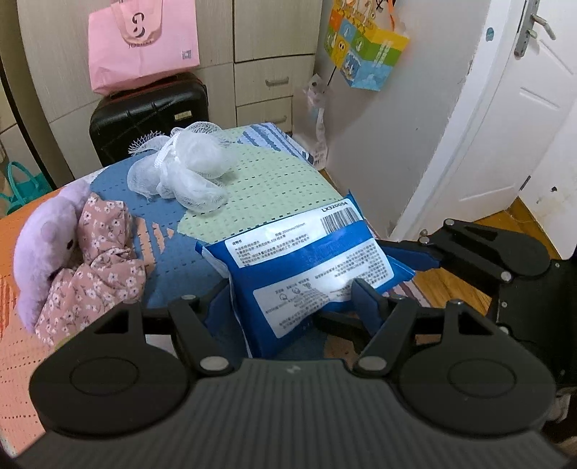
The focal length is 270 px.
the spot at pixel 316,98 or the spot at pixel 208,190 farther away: spot at pixel 316,98
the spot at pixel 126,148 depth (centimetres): 61.8
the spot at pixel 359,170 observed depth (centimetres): 95.0
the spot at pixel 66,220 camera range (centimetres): 11.8
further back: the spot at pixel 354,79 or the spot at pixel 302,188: spot at pixel 354,79
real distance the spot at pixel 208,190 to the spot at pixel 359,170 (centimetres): 83.9
